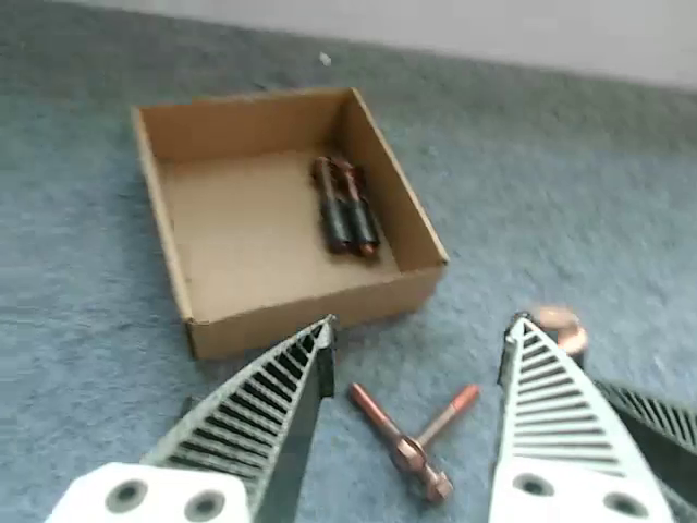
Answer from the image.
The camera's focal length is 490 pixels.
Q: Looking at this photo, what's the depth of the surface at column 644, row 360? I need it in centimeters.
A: Around 34.7 cm
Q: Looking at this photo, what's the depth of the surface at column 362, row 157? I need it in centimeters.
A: Around 36.0 cm
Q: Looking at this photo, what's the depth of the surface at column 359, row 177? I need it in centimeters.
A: Around 36.5 cm
